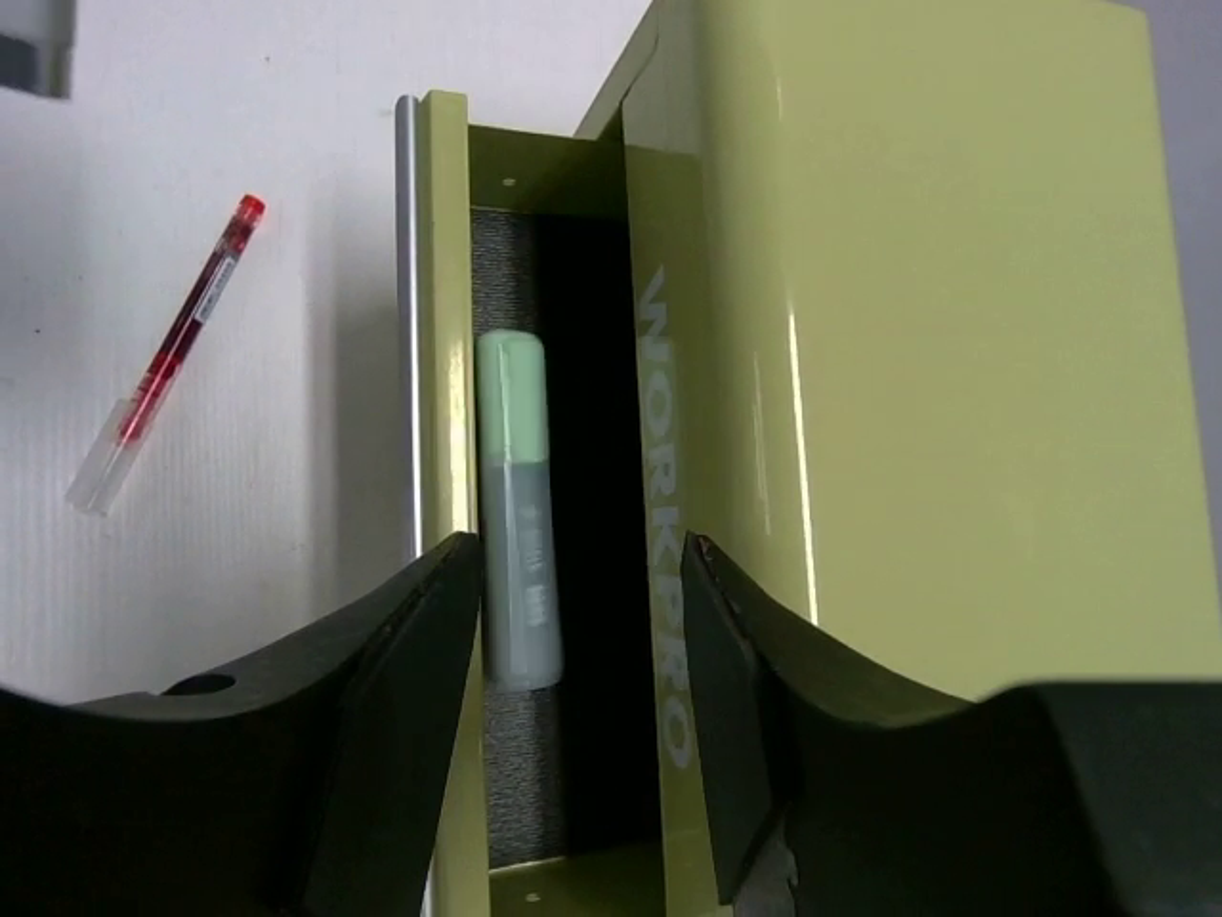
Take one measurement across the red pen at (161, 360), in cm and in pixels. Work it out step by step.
Actual span: about 14.4 cm
Edges: (82, 510), (249, 194)
Span in the image = sqrt((249 - 82)^2 + (510 - 194)^2) = 357 px
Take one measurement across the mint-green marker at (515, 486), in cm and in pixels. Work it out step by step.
Actual span: about 11.5 cm
Edges: (508, 330), (526, 691)
Span in the image = sqrt((526 - 508)^2 + (691 - 330)^2) = 361 px
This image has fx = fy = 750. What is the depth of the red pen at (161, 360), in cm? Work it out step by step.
Depth = focal length * actual span / span in the image = 750 * 14.4 / 357 = 30.3 cm
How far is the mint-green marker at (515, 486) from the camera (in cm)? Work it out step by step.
Depth = focal length * actual span / span in the image = 750 * 11.5 / 361 = 23.9 cm
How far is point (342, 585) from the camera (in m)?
0.32
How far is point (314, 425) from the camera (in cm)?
31.8
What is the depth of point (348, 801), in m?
0.08
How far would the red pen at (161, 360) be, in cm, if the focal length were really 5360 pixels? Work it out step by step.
Depth = focal length * actual span / span in the image = 5360 * 14.4 / 357 = 216.2 cm
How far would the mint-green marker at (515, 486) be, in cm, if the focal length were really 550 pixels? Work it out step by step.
Depth = focal length * actual span / span in the image = 550 * 11.5 / 361 = 17.5 cm
